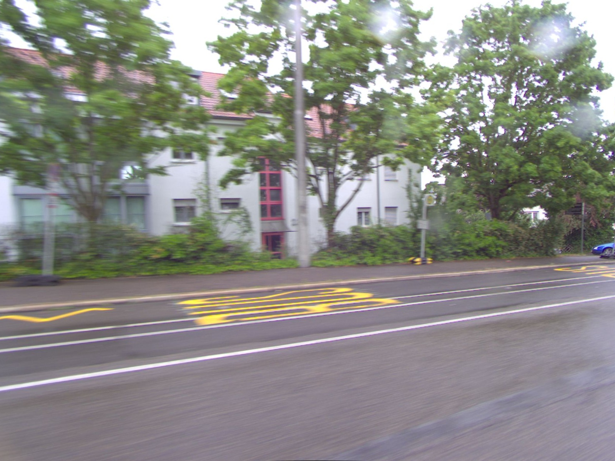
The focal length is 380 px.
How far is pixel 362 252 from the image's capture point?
43.8 feet

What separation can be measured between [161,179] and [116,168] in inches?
244

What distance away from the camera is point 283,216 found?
19.7 metres

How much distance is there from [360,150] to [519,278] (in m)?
6.90

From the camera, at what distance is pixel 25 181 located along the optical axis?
12.2 meters

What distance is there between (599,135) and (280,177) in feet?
48.9

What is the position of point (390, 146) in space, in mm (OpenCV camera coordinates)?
(2246, -2177, 10167)

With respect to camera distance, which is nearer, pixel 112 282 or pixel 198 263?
pixel 112 282

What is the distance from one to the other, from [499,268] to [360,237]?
499cm

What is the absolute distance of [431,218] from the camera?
14.8m

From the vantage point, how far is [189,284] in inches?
343

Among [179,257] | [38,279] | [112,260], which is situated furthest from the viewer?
[179,257]

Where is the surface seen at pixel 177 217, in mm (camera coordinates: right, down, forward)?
(-5811, -565, 17083)

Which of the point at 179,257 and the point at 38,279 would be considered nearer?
the point at 38,279

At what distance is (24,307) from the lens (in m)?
6.86

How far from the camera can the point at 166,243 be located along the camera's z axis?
10.2 metres

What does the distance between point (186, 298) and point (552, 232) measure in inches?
714

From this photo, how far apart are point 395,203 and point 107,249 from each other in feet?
55.7

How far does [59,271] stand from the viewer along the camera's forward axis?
928 centimetres

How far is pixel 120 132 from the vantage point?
10.3 meters

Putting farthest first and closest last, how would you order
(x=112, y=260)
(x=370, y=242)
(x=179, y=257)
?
(x=370, y=242) → (x=179, y=257) → (x=112, y=260)

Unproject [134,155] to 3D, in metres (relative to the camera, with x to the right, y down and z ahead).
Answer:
(-4.68, -1.97, 10.43)

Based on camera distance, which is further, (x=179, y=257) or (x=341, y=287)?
(x=179, y=257)
